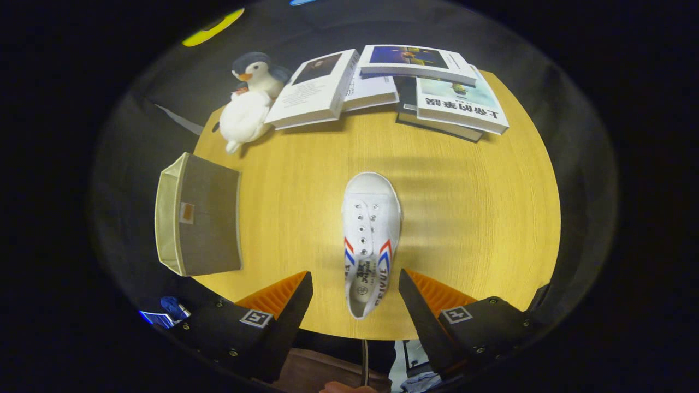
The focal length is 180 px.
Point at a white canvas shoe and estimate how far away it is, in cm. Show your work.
Position in the image: (370, 240)
Endpoints: (344, 246), (397, 244)
Size in pixels = sqrt((397 - 344)**2 + (246 - 244)**2) = 53 px
Real size ~ 7.3 cm
Depth = focal length * real size / size in pixels = 180 * 7.3 / 53 = 24.8 cm
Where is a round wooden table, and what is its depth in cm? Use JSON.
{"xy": [464, 207], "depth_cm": 25.6}
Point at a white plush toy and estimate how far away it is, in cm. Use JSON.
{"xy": [243, 120], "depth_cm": 29.6}
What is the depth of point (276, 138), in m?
0.375
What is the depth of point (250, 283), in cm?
31.5
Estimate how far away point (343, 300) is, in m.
0.267
